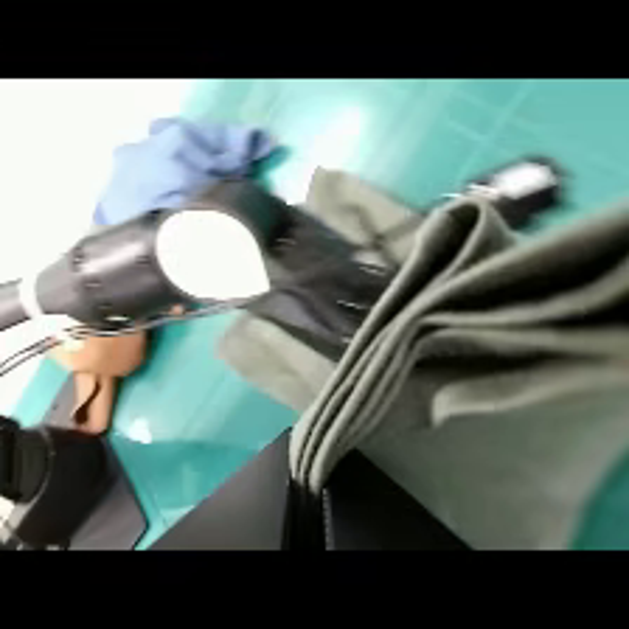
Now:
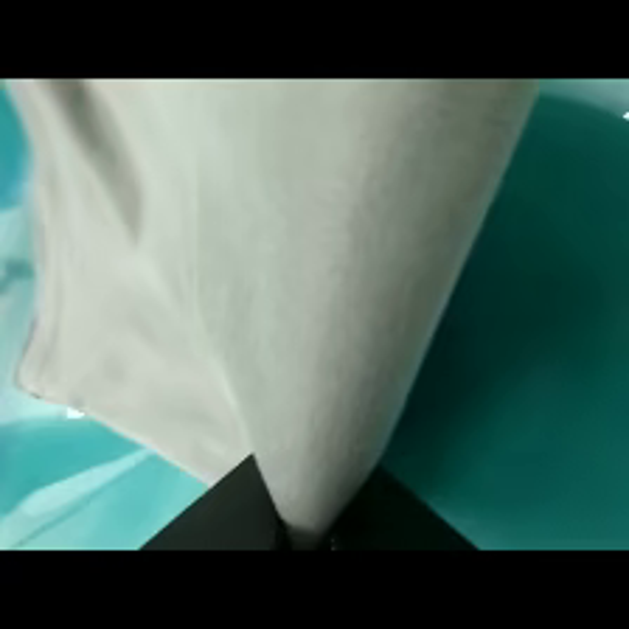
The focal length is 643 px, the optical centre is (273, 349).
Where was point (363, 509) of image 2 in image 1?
on the gripper
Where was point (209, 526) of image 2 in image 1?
on the gripper
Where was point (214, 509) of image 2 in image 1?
on the gripper
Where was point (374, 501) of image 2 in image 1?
on the gripper
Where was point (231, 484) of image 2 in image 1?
on the gripper
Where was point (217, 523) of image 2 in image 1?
on the gripper
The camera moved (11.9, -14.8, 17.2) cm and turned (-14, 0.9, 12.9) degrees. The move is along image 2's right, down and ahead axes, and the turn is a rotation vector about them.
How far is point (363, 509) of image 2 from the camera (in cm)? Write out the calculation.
In image 1: it moves with the camera, so can't triangulate
Depth ≈ 12.0 cm
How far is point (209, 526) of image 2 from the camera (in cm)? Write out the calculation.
In image 1: it moves with the camera, so can't triangulate
Depth ≈ 11.1 cm
